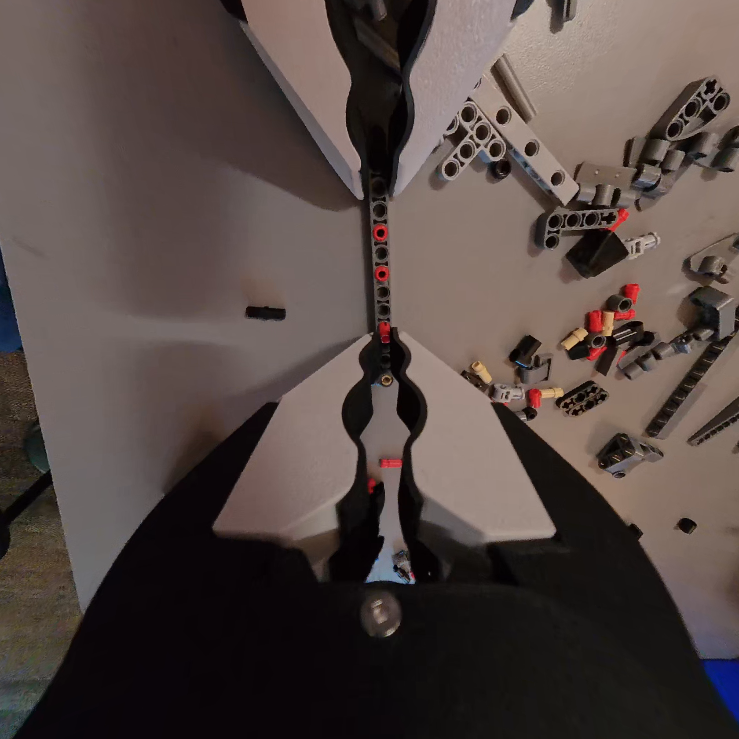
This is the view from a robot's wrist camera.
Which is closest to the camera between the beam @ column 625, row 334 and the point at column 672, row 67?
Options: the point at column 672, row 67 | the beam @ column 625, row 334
the point at column 672, row 67
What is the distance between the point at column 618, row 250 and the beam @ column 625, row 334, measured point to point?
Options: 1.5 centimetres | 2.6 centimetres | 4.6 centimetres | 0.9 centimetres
4.6 centimetres
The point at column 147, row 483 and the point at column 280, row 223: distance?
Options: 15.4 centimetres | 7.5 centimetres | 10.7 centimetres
15.4 centimetres
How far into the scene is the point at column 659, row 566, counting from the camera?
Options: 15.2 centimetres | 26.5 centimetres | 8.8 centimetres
26.5 centimetres
